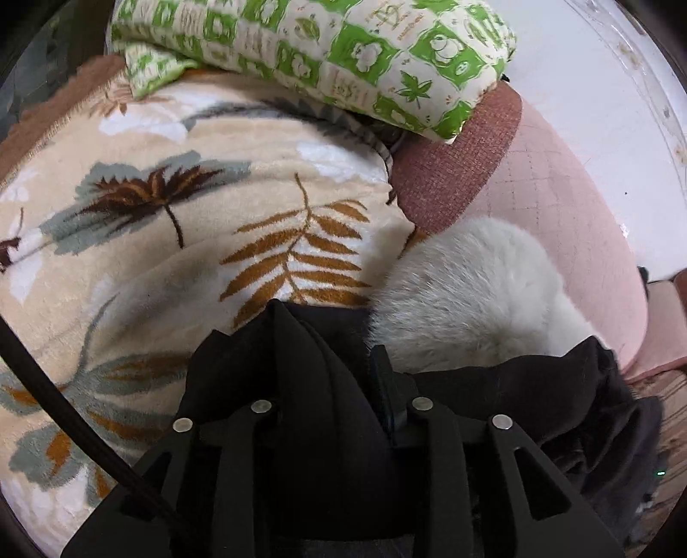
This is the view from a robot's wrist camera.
Is point column 362, row 291 more distant from the camera than 0.42m? Yes or no?
=> No
Given 0.2m, is point column 251, row 376 nearer the camera than that? Yes or no?
=> Yes
At what distance from the camera does point column 286, row 378 appear? (in m)
=> 0.088m
Tell which is farther away: point column 504, row 138 or point column 442, row 464.
=> Point column 504, row 138
Hey, which is nearer the camera, point column 343, row 126 or point column 129, row 241?
=> Point column 129, row 241
what is distance between point column 286, row 378 and point column 343, row 126
(in m)
=> 0.266m
Could you tell me how far apart point column 504, row 138 and point column 362, row 291 really are? (in m)
=> 0.239m
